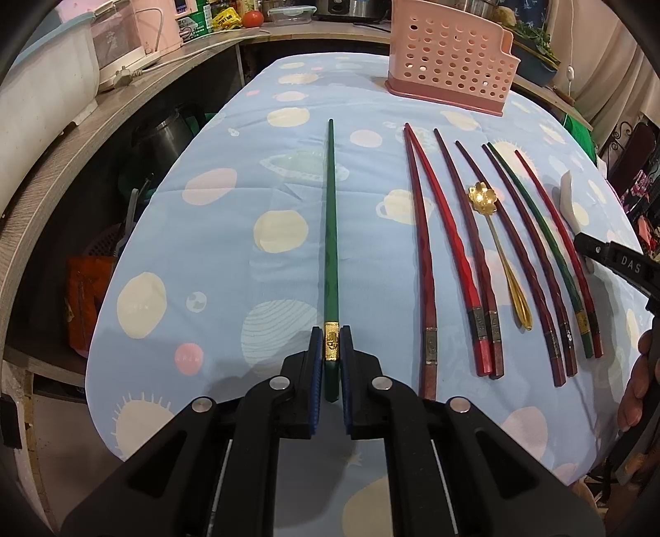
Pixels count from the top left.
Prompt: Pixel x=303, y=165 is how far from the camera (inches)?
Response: 7.5 in.

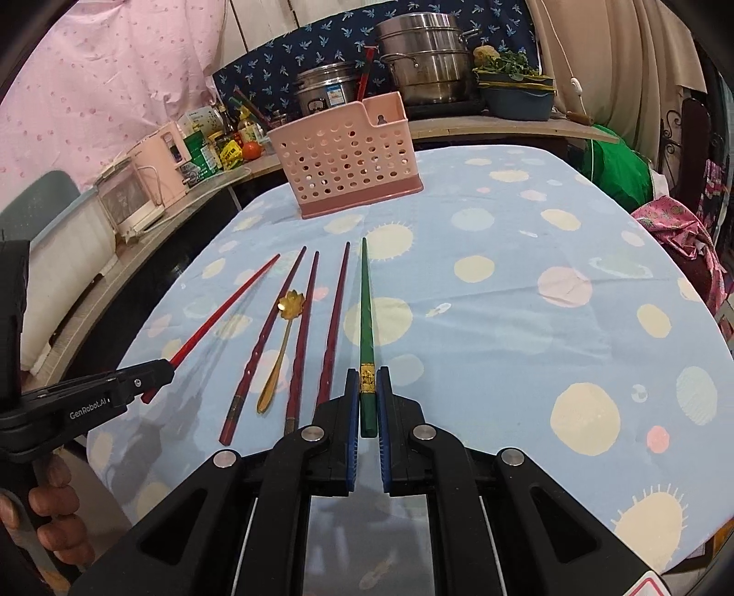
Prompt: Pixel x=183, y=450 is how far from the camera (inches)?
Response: 6.5 in.

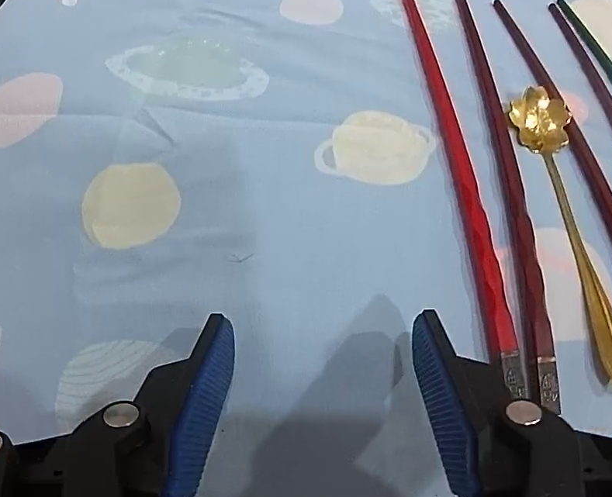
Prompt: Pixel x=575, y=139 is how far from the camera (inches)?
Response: 6.6 in.

